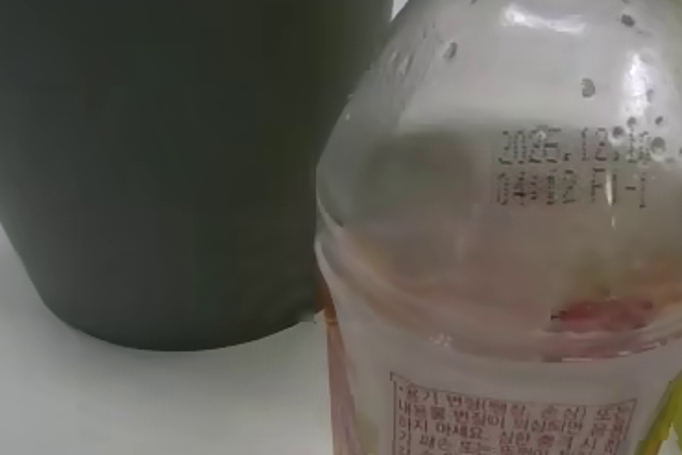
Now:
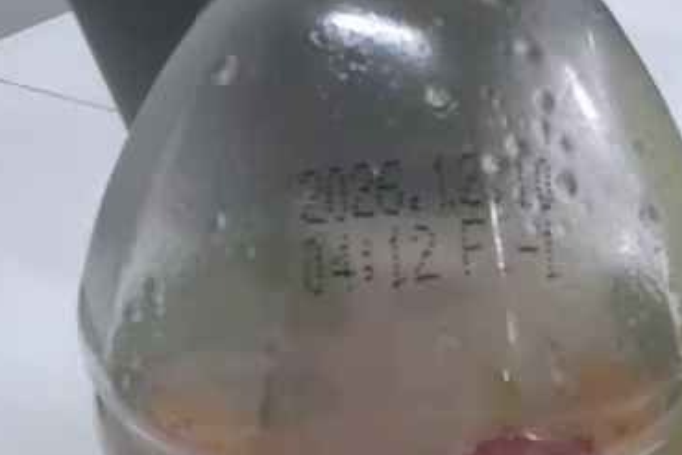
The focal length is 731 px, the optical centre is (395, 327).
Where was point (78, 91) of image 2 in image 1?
out of view
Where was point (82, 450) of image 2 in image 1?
out of view
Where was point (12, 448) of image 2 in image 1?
out of view
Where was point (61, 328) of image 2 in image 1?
out of view
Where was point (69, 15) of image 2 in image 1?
out of view
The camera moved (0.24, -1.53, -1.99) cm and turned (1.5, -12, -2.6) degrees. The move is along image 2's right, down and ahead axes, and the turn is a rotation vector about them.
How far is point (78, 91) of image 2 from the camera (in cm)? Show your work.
In image 1: out of view, so can't triangulate
Depth ≈ 62.5 cm
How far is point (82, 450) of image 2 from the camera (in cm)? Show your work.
In image 1: out of view, so can't triangulate
Depth ≈ 30.9 cm
